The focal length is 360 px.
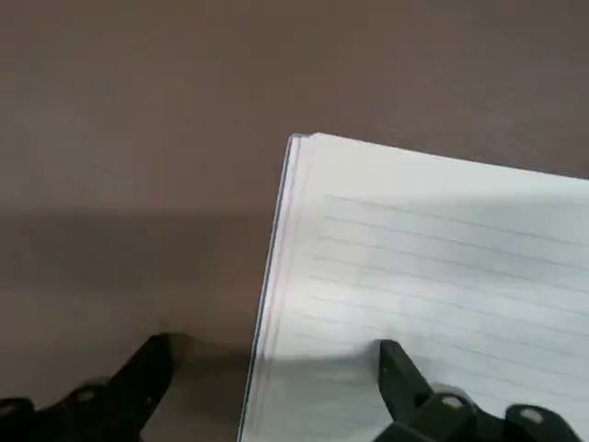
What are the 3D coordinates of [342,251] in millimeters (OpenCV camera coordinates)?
(18, 10, 137)

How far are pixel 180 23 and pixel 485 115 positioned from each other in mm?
123

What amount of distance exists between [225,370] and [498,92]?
15.4cm

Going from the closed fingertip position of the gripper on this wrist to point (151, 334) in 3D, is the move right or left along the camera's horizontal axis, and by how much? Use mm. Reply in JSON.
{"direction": "left", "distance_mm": 51}

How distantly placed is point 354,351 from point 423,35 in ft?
0.41

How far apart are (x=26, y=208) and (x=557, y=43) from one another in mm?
218

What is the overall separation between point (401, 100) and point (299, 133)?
41 mm

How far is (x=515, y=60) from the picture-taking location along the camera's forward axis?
0.14 metres

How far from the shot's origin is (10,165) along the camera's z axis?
143 mm

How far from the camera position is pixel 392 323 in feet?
0.45

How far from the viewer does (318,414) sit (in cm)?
14.2

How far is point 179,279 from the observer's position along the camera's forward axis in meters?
0.14

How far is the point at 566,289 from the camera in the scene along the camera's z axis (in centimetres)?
13.4

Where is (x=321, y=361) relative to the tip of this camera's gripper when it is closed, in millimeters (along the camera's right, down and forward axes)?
(18, 3, -16)

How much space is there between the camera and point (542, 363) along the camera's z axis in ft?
0.45

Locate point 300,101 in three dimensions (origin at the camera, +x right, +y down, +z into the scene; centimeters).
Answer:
(0.2, -4.8, 13.8)

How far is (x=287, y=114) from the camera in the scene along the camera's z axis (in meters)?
0.14

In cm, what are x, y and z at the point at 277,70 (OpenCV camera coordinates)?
(-0.7, -6.0, 13.8)

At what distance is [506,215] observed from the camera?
133 mm

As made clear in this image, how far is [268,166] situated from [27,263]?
10.8cm

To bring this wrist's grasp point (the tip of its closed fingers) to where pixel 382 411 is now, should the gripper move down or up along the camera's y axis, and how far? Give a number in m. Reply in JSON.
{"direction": "down", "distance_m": 0.023}

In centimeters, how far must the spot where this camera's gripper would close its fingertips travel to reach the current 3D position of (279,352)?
1.5
